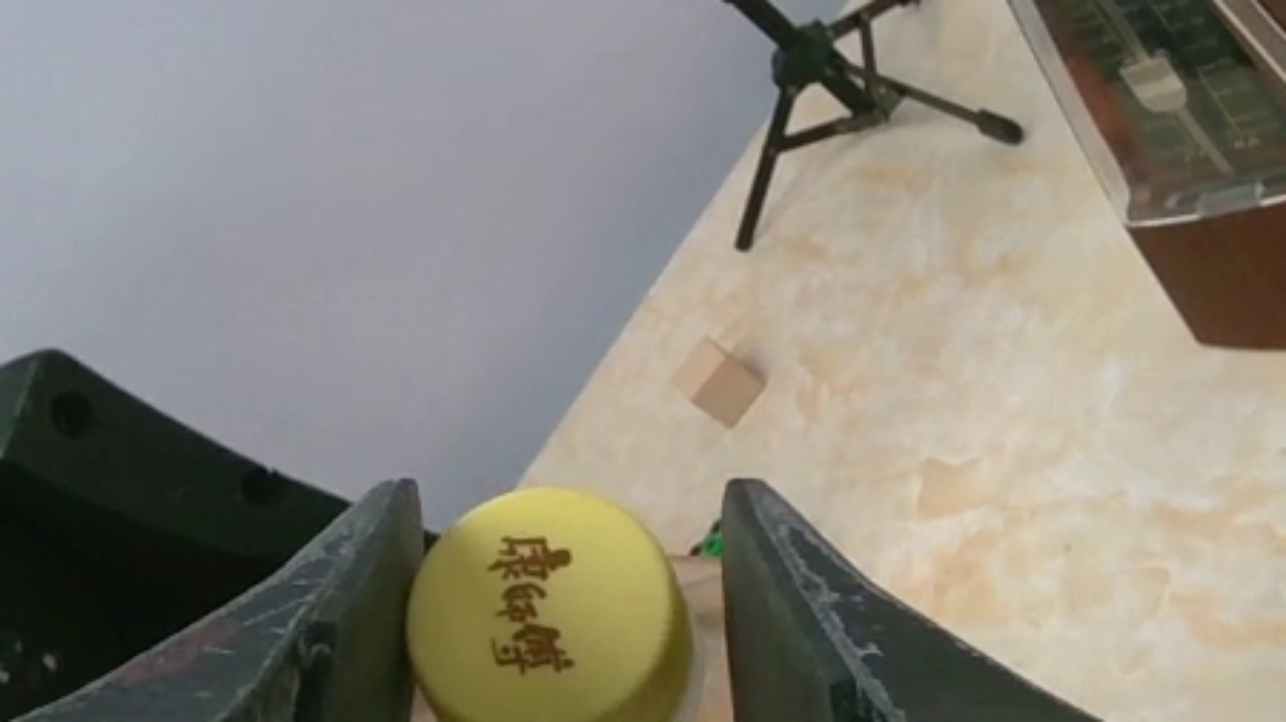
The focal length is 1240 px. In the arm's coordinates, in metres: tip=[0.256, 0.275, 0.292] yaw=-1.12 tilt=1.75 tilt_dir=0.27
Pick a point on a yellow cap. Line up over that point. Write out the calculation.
Yellow cap: at (548, 631)
Where the gripper would land: below the image
Offset right in the image ≈ 0.002 m
Offset up in the image ≈ -0.023 m (measured in the arm's xy plane; from this camera angle, the point appears above the landing spot)
Image right, in the arm's axes = (cos(yaw), sin(yaw)) = (cos(-1.12), sin(-1.12)) = (0.436, -0.900)
Image up, in the arm's axes = (-sin(yaw), cos(yaw)) = (0.900, 0.436)
Move = offset right * image right + offset up * image up = 0.002 * (0.436, -0.900) + (-0.023) * (0.900, 0.436) = (-0.020, -0.012) m
New position = tip + move = (0.256, 0.275) + (-0.020, -0.012) = (0.236, 0.263) m
Length of the move = sqrt((-0.020)^2 + (-0.012)^2) = 0.023 m
Lined up to begin with (within 0.02 m)? 0.023 >= 0.02, so no
